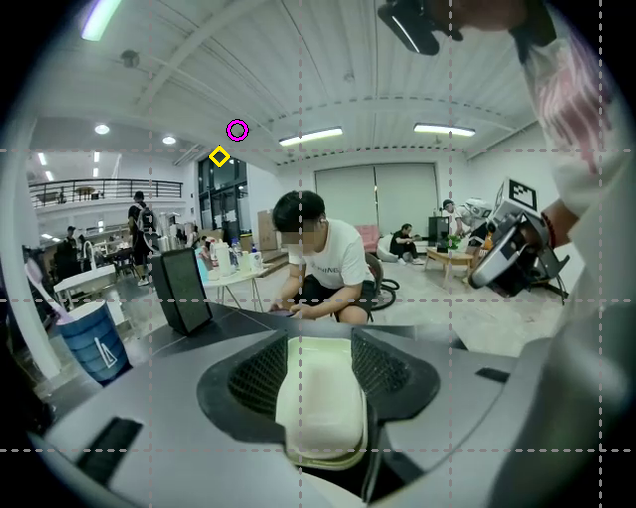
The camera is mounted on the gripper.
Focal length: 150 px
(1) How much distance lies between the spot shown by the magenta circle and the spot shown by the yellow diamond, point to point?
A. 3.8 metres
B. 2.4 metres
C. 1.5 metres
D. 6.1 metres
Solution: A
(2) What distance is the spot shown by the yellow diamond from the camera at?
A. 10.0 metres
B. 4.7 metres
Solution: B
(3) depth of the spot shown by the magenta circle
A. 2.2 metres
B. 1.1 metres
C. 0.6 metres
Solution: A
